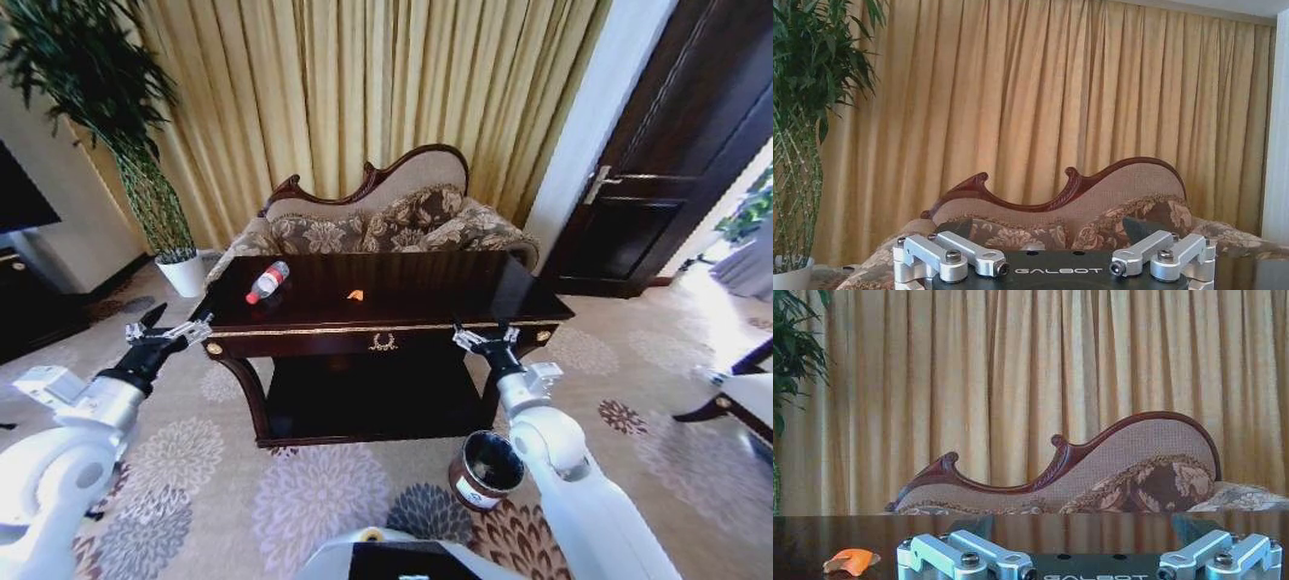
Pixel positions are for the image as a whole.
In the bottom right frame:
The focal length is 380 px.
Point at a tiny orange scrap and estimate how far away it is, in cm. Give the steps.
Position in the image: (852, 562)
Edges: (852, 548), (852, 576)
Size in pixels = 576 - 548 = 28 px
Real size ≈ 3.2 cm
Distance from the camera = focal length * real size / size in pixels = 380 * 3.2 / 28 = 43.4 cm
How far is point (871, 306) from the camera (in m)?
2.537
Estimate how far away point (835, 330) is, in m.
2.542
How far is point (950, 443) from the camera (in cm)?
253.2
